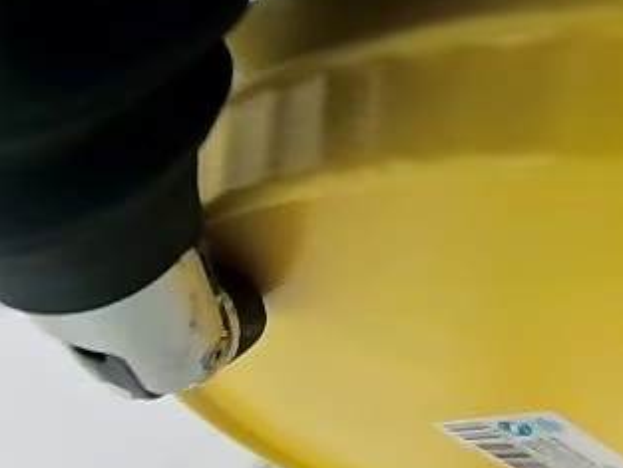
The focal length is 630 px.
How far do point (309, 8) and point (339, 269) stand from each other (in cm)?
4.7

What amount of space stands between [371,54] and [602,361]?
2.88 inches

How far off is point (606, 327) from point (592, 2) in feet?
0.201

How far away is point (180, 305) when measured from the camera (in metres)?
0.092

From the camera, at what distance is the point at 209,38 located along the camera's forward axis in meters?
0.061

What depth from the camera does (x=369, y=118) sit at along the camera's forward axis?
7.4 cm

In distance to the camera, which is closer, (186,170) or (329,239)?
(186,170)

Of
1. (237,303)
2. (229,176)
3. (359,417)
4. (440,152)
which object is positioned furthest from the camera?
(359,417)

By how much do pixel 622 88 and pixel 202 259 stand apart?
63 millimetres

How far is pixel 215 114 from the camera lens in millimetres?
71

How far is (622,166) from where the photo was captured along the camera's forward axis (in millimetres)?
58

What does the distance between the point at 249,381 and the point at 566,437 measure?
79mm

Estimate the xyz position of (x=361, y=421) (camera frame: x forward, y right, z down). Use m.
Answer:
(0.172, 0.014, 0.050)

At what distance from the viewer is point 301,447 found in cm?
20.2

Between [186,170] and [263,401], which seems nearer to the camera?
[186,170]

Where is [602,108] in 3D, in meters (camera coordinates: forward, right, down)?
(0.059, 0.028, -0.012)

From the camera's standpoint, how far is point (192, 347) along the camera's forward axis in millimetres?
102

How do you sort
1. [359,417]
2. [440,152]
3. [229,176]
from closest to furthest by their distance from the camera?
[440,152]
[229,176]
[359,417]

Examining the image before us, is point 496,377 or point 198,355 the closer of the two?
point 198,355

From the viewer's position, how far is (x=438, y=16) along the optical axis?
68 millimetres

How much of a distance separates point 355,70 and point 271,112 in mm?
14

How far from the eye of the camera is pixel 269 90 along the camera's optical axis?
0.280ft

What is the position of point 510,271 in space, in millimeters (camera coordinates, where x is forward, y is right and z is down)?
(97, 31, 6)
